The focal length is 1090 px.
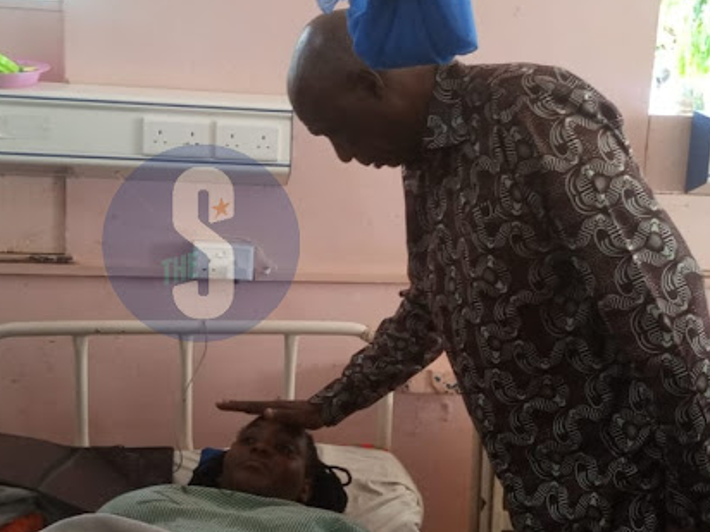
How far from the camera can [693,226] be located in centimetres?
250

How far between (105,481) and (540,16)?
130cm

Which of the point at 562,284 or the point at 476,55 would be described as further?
the point at 476,55

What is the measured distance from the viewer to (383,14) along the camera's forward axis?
127 cm

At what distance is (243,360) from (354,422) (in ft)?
0.98

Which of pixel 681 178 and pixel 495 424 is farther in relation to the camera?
pixel 681 178

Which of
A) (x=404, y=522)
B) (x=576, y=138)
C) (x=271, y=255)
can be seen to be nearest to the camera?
(x=576, y=138)

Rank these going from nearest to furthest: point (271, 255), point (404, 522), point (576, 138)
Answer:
point (576, 138) → point (404, 522) → point (271, 255)

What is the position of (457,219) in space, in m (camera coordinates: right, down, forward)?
(0.13, -0.06, 1.40)

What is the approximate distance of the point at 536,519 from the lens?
142 centimetres

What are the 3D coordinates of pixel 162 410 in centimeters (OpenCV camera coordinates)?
(-42, 32, 241)

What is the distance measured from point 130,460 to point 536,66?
1176 mm

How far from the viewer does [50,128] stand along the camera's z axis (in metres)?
2.12

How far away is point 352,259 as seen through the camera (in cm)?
241

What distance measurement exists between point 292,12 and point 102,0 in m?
0.38

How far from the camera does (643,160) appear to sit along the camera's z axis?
245 centimetres

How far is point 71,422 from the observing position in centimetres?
240

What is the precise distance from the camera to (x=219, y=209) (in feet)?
7.58

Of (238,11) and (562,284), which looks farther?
(238,11)

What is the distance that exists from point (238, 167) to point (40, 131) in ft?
1.29

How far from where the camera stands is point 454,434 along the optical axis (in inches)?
99.6

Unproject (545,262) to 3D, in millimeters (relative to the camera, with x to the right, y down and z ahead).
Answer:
(228, -4, 1308)

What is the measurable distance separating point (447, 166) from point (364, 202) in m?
0.95
